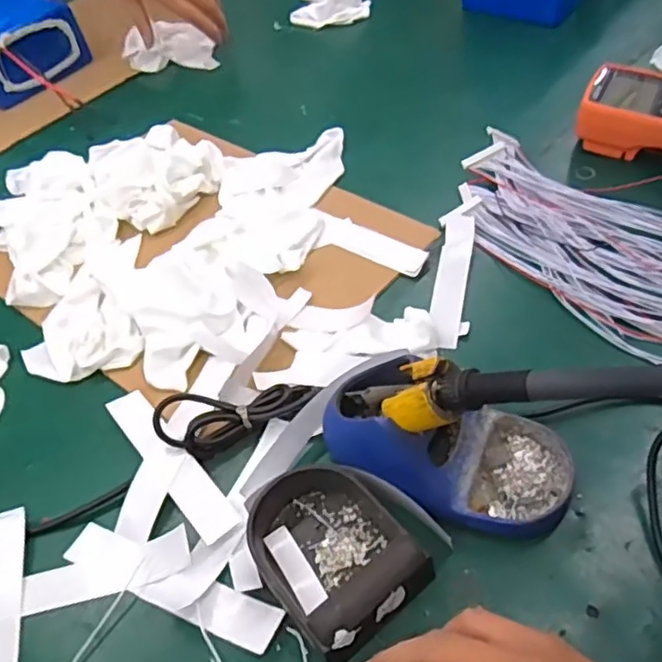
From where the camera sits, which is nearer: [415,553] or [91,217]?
[415,553]

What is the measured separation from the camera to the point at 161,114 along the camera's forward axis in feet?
2.464

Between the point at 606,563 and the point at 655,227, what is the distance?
0.283 metres

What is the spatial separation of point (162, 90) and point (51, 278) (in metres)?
0.346

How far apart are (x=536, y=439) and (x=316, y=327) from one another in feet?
0.612

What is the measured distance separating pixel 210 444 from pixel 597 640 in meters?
0.264

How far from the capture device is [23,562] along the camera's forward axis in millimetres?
405

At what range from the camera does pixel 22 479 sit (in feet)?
1.489

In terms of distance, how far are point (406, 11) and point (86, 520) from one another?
751 millimetres

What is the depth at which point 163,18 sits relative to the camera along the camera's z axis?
86.0 cm

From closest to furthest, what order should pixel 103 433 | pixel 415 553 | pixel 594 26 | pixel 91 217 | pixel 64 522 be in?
pixel 415 553
pixel 64 522
pixel 103 433
pixel 91 217
pixel 594 26

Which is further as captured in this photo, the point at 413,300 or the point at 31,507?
the point at 413,300

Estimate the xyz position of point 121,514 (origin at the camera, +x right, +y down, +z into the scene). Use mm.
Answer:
(-131, 118, 413)

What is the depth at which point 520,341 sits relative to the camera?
45.5cm

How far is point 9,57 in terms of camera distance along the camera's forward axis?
2.436 ft

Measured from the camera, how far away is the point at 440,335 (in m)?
0.465

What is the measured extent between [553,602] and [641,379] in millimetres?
146

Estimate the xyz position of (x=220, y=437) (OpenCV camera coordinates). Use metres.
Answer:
(-0.073, 0.073, 0.432)

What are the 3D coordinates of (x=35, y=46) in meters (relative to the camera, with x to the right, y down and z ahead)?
(-0.345, -0.338, 0.784)

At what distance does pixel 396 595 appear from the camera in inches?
13.14

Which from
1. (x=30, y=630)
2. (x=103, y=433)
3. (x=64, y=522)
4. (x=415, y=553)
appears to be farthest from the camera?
(x=103, y=433)

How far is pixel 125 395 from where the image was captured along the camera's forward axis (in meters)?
0.474

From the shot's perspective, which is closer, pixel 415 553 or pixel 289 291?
pixel 415 553
